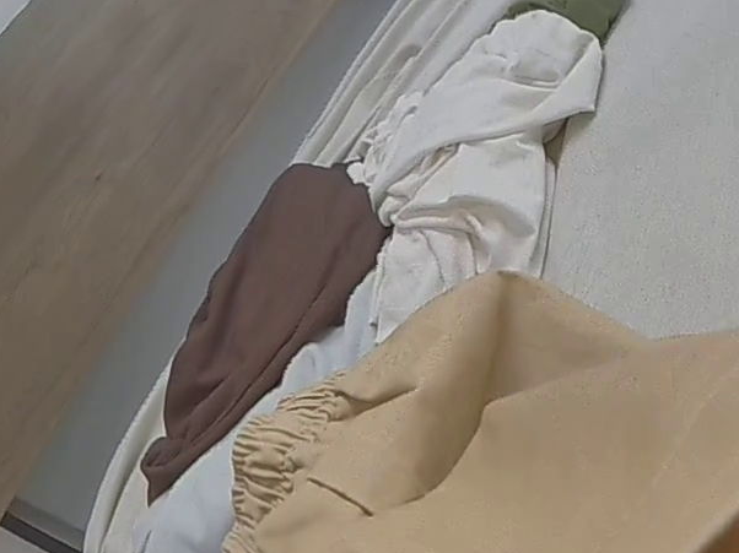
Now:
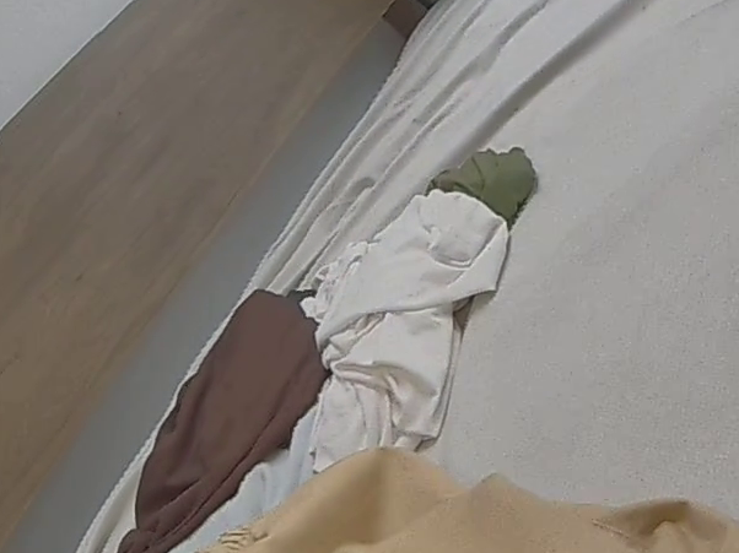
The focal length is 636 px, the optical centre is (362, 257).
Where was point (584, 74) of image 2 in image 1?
out of view
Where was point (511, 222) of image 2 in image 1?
[603, 39]
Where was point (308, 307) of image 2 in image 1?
[356, 173]
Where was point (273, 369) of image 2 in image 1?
[318, 240]
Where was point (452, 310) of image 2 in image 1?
[541, 138]
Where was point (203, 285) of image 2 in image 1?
[233, 178]
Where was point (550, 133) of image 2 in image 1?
out of view
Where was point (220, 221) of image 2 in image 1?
[250, 112]
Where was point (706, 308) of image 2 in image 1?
out of view
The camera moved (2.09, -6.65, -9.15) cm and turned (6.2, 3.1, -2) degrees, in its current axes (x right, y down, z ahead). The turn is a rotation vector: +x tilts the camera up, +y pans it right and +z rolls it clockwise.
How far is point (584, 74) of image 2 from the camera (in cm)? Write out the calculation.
Same point in image 1: out of view, so can't triangulate
Estimated depth ≈ 57.7 cm
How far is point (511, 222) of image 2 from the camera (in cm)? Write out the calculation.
Same point in image 1: (603, 39)
Lens distortion: too large to triangulate
Estimated depth ≈ 51.4 cm
